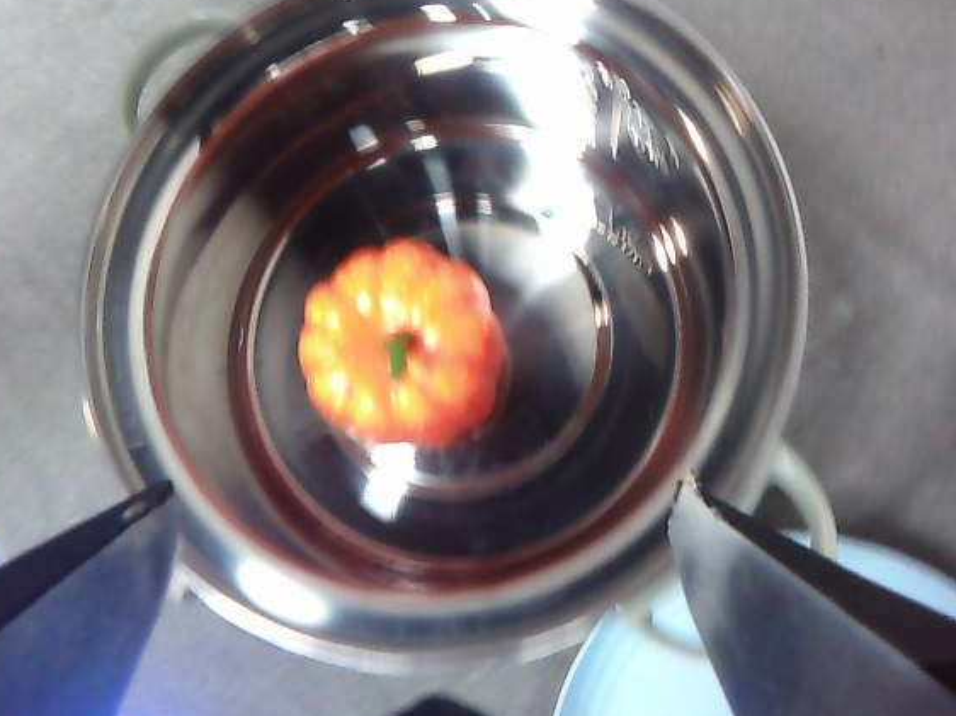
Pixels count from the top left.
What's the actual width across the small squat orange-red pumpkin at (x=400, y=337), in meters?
Around 0.075 m.
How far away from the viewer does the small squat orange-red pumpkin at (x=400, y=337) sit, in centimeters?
Around 27.3 cm.
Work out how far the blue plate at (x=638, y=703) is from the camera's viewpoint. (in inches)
Around 12.9 in.
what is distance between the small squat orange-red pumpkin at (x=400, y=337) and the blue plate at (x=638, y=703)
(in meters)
Around 0.192 m.
